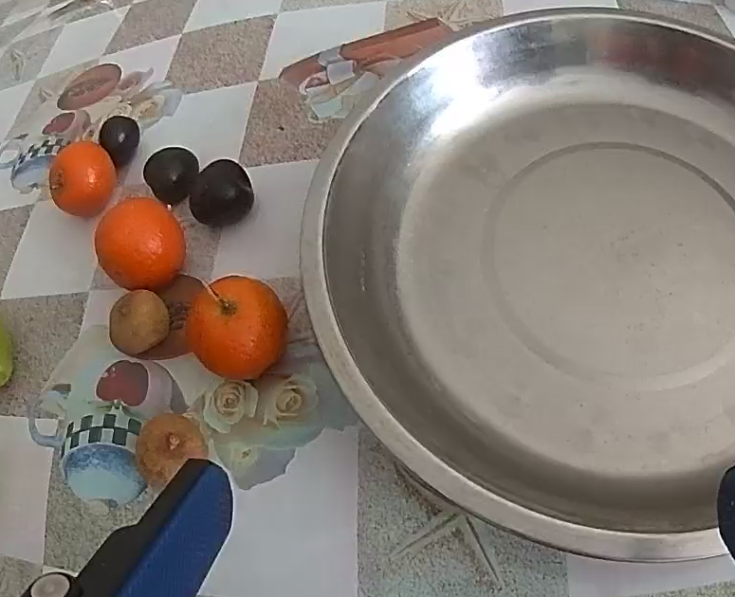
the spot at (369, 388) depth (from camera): 169 mm.
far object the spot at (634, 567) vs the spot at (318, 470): The spot at (318, 470).
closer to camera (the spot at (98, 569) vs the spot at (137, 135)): The spot at (98, 569).
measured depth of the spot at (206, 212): 242 mm.
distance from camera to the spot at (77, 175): 253 mm.
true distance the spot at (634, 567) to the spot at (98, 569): 153 mm.
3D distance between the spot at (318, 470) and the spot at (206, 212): 118 mm.
